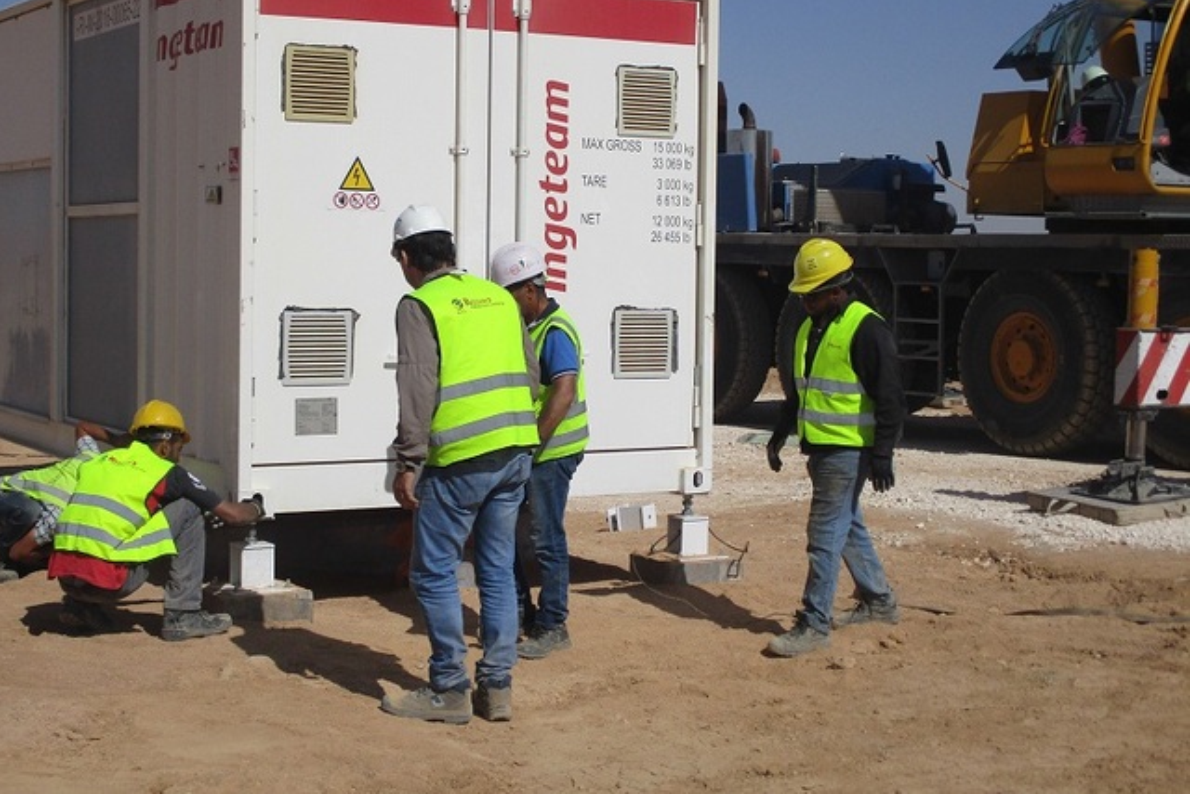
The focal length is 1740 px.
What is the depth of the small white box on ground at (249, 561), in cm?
811.7
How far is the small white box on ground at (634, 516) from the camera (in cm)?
907.8
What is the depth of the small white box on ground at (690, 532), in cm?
920.3
